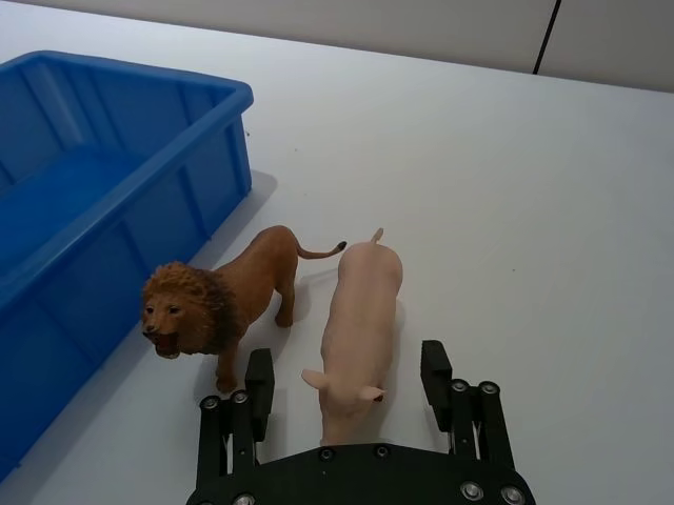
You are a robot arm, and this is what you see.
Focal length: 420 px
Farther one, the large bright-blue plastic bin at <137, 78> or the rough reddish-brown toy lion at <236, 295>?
large bright-blue plastic bin
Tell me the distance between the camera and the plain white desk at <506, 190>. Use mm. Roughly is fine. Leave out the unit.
294
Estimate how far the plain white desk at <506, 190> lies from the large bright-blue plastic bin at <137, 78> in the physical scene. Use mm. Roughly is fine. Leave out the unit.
262
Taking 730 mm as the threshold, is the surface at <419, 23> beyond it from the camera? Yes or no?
No
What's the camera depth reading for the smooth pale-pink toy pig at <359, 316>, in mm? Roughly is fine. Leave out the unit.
170
